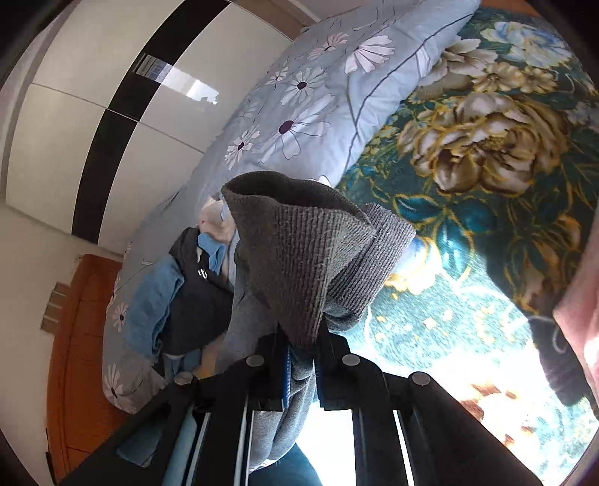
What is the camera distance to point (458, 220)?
0.184 metres

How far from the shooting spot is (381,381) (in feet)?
0.208

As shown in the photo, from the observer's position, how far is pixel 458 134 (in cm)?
19.6

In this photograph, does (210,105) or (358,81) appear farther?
(210,105)

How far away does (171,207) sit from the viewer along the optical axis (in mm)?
1201

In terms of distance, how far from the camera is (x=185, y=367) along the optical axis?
15.55 inches

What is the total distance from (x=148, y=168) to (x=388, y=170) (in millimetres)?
1604

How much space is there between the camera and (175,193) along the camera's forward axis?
52.88 inches

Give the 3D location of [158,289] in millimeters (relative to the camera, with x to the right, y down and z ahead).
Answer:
(-274, 68, 389)

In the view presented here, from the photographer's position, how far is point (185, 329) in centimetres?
35.6

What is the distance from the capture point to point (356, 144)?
0.291m

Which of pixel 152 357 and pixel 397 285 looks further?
pixel 152 357

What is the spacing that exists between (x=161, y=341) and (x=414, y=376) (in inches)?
17.59

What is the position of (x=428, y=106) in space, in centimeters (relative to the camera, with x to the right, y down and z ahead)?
(18.5, -21.1, 23.5)

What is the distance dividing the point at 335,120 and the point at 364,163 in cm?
8.1

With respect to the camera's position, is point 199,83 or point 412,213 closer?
point 412,213

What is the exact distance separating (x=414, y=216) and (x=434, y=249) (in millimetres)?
46
